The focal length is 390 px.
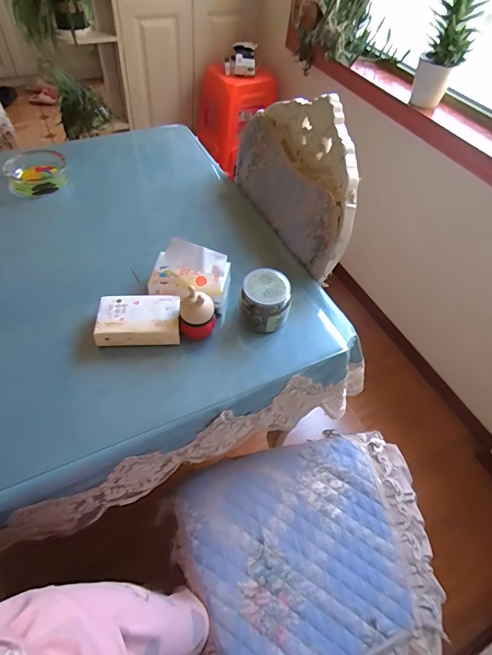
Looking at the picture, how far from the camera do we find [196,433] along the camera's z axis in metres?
0.736

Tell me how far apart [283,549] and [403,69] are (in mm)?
1615

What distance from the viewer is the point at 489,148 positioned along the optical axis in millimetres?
1181

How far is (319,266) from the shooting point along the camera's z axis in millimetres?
891

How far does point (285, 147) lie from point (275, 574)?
96.3cm

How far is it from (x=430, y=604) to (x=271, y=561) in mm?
333

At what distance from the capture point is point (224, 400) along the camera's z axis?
0.732m

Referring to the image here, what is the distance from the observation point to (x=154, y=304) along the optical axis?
766mm

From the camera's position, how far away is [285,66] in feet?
5.331

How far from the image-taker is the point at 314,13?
1452mm

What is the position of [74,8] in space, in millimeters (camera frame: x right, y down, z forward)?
(-669, -1249, 1396)

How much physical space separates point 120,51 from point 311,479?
180.6cm

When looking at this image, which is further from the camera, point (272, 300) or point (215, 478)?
point (215, 478)

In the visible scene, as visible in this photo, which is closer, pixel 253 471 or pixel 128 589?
pixel 128 589

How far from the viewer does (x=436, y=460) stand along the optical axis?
1552 mm

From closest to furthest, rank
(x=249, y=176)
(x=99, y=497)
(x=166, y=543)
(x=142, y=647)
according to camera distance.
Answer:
(x=142, y=647), (x=99, y=497), (x=166, y=543), (x=249, y=176)

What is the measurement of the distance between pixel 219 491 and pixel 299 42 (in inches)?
66.97

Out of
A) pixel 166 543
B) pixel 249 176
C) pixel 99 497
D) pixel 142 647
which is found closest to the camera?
pixel 142 647

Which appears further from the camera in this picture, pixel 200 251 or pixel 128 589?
pixel 200 251

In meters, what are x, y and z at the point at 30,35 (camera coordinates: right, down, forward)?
(-0.857, -1.165, 1.429)

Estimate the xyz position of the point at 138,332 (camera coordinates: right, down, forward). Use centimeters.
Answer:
(-20.1, 0.5, 73.0)

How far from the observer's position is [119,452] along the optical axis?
2.177 ft

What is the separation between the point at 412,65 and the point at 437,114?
28.5 cm
